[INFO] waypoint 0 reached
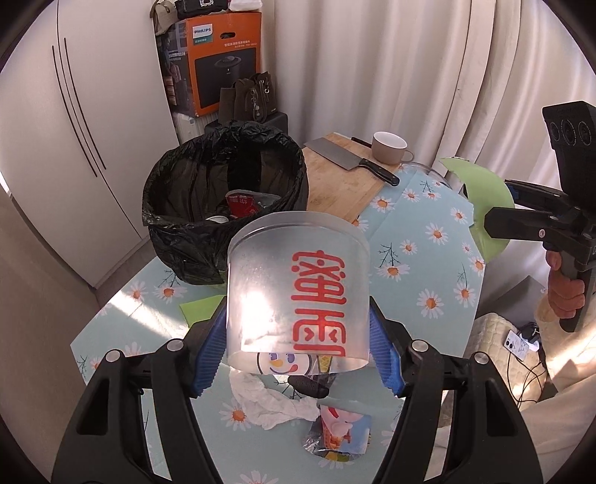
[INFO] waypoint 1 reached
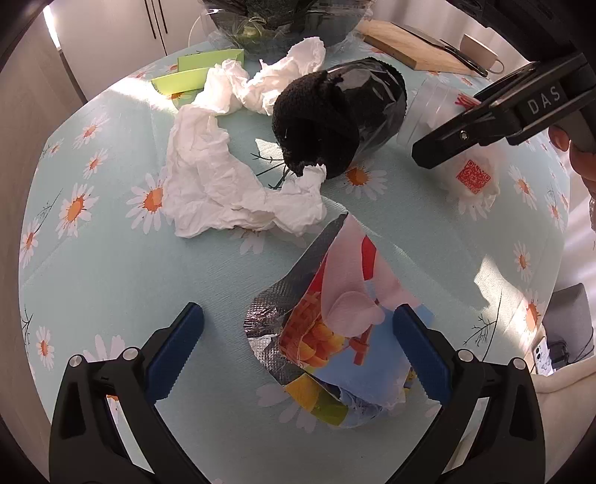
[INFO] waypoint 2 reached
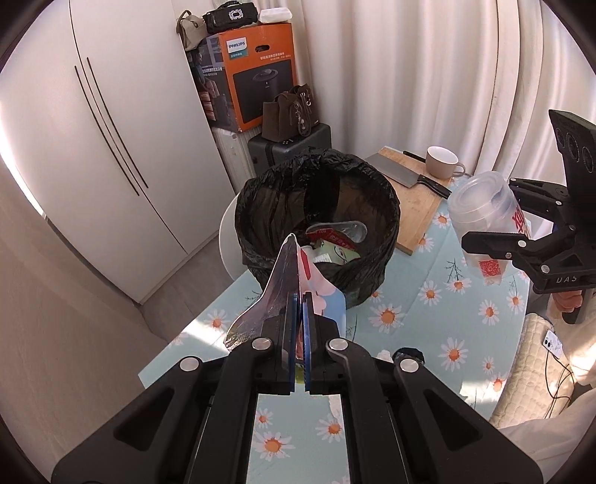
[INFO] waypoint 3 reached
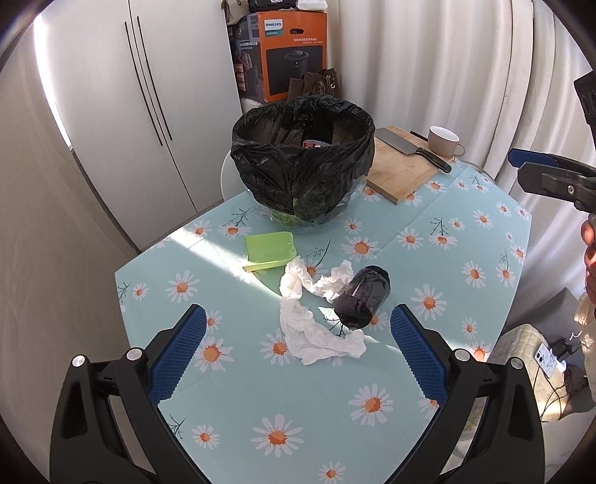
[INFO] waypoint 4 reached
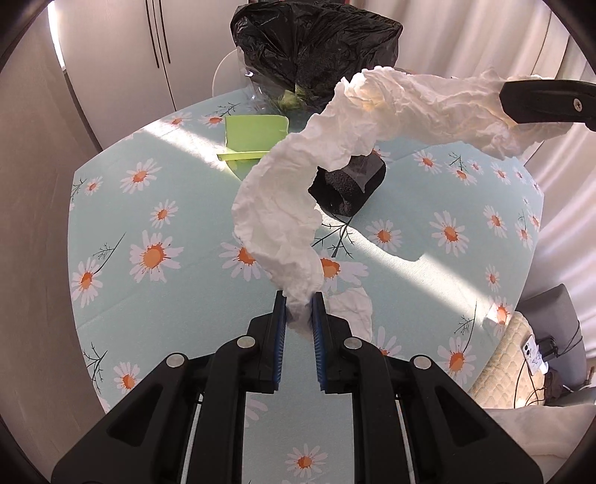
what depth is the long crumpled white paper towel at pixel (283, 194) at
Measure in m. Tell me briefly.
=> 0.104 metres.
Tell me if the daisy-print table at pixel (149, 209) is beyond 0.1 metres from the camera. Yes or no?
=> Yes
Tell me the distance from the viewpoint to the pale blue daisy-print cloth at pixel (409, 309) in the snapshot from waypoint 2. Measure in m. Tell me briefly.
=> It's 0.380 metres away.
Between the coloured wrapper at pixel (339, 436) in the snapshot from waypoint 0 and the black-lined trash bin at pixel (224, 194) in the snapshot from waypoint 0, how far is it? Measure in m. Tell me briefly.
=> Around 0.479 metres, point to point.
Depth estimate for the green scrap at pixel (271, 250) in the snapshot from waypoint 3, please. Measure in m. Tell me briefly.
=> About 0.387 metres.
